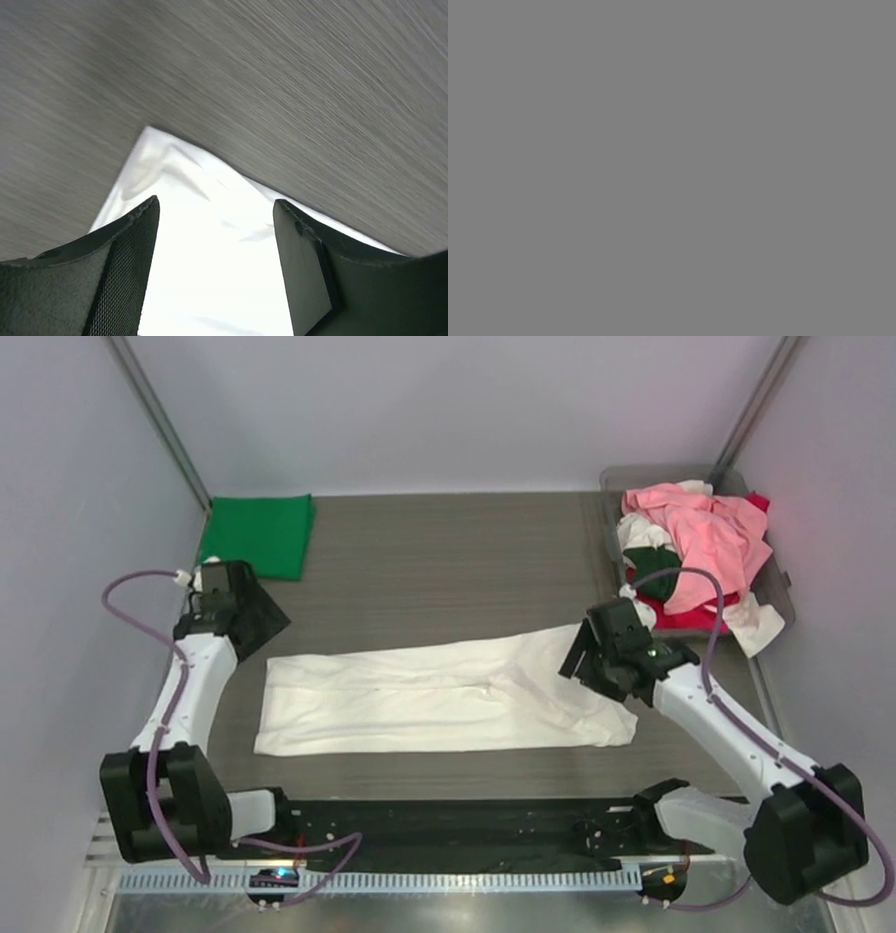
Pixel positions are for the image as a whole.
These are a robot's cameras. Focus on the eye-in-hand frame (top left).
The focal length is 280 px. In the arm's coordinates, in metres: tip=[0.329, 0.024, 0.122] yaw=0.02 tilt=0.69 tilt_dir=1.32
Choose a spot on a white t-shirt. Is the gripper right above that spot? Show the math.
White t-shirt: pixel (210, 245)
Where the gripper would land: (193, 164)
Gap right in the picture ≈ 0.016 m
Gap up in the picture ≈ -0.084 m
Picture right, in the arm's axes = (cos(yaw), sin(yaw)) = (cos(0.02), sin(0.02)) = (1.000, 0.020)
Picture up, in the arm's axes = (-sin(yaw), cos(yaw)) = (-0.020, 1.000)
Move = gap right · picture right + gap up · picture up = 0.016 · (1.000, 0.020) + (-0.084) · (-0.020, 1.000) = (0.018, -0.084) m
Target = tip + move = (0.329, 0.024) + (0.018, -0.084) = (0.347, -0.060) m
Length of the move = √(0.018² + (-0.084)²) = 0.086 m
Lined up (within 0.02 m)? 0.086 ≥ 0.02, so no
